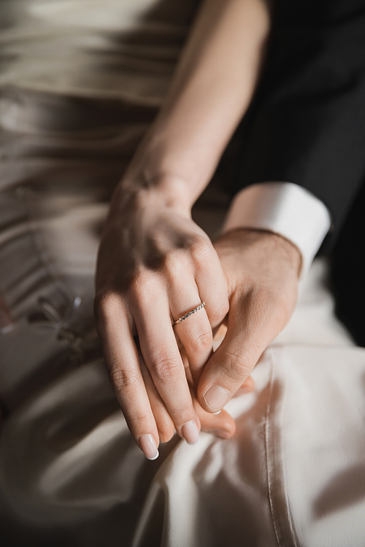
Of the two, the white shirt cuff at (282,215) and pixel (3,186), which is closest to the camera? It looks like the white shirt cuff at (282,215) is nearer.
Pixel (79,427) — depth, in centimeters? Depth: 32.1 cm.
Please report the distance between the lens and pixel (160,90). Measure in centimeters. I'd say 47.4 cm.
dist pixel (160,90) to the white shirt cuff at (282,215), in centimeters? I get 21.5 cm.
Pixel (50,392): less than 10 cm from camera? No
